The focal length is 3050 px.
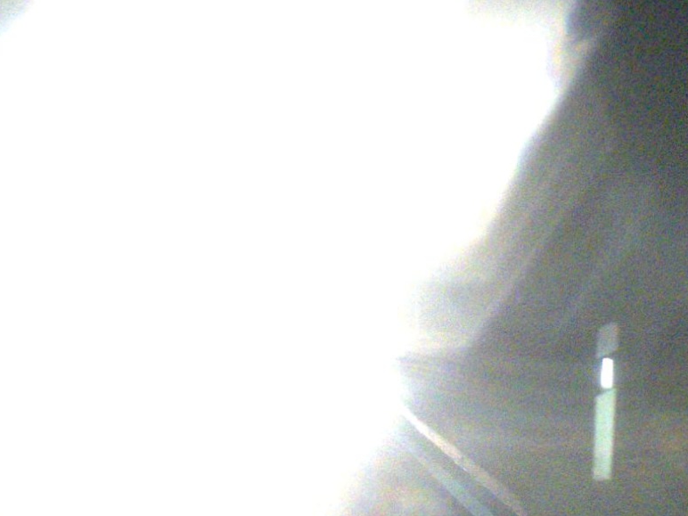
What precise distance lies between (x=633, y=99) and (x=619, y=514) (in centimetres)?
2216

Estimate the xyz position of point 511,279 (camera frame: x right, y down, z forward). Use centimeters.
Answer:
(274, 35, 4978)

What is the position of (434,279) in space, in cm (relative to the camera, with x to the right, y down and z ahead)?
(148, 35, 4987)

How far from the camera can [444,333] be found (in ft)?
163

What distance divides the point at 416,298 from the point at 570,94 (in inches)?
164

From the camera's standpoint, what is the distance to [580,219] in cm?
4960

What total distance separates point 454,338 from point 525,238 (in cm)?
198

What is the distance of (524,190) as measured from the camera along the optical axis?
49.8m

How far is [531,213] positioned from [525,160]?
85 centimetres

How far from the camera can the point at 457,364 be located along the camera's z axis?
136ft

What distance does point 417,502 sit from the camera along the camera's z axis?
164 feet

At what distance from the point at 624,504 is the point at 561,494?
1509mm

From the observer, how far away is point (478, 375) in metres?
40.5

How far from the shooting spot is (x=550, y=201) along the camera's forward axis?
1960 inches

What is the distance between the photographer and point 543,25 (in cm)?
4955

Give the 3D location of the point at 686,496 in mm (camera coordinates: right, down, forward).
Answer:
(2122, 1471, 18876)

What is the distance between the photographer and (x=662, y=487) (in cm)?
1981

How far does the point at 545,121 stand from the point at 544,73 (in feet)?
2.54
